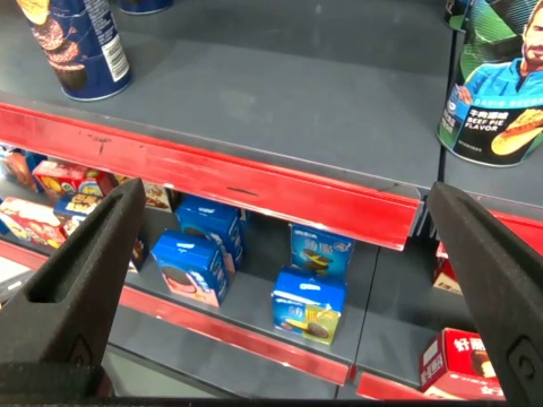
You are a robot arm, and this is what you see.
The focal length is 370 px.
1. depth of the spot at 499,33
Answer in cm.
The camera is 20.0 centimeters from the spot at 499,33.
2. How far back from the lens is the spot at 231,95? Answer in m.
Depth: 0.326 meters.
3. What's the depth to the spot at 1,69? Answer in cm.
Roughly 36.3 centimeters from the viewpoint.
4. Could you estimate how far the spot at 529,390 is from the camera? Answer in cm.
Maybe 7.7 centimeters.
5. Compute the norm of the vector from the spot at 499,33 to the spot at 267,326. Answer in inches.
Looks like 19.2 inches.
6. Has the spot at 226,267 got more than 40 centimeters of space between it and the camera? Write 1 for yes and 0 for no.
1
